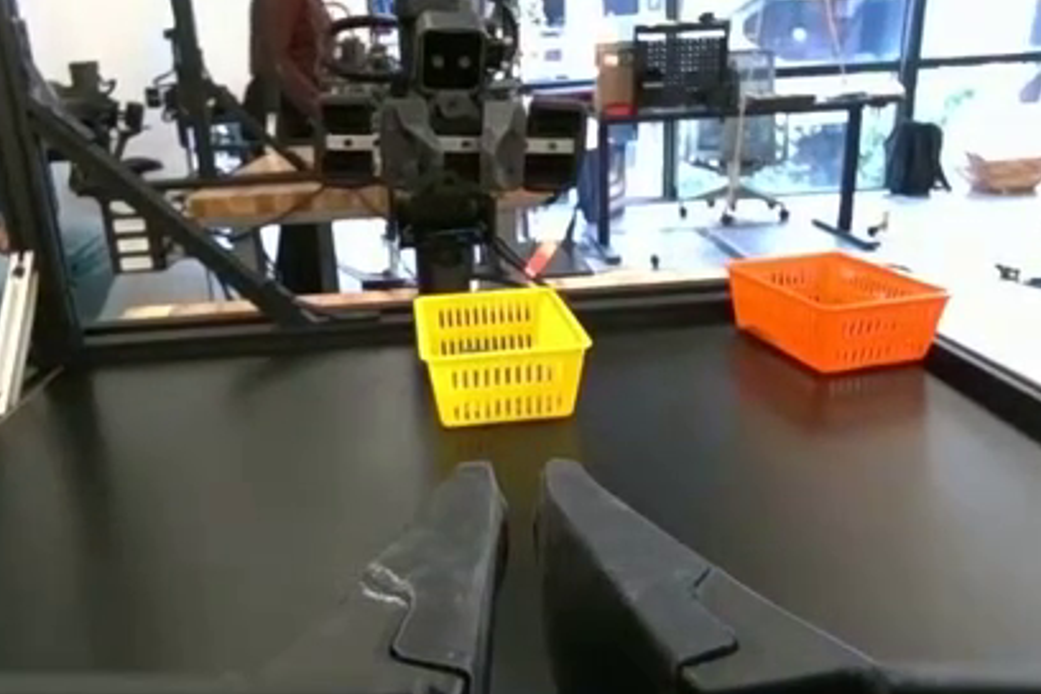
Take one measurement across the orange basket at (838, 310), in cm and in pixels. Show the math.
Actual size ≈ 15.4 cm
Opposite edges: (736, 312), (940, 312)
Size in the image = 940 - 736 = 204 px
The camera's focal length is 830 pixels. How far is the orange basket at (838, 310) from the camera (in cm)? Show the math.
Distance = focal length · actual size / size in the image = 830 · 15.4 / 204 = 62.7 cm
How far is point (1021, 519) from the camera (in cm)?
42.9
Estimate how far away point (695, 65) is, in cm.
325.3
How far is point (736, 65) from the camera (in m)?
3.385
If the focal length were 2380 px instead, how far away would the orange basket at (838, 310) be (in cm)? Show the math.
Distance = focal length · actual size / size in the image = 2380 · 15.4 / 204 = 179.7 cm
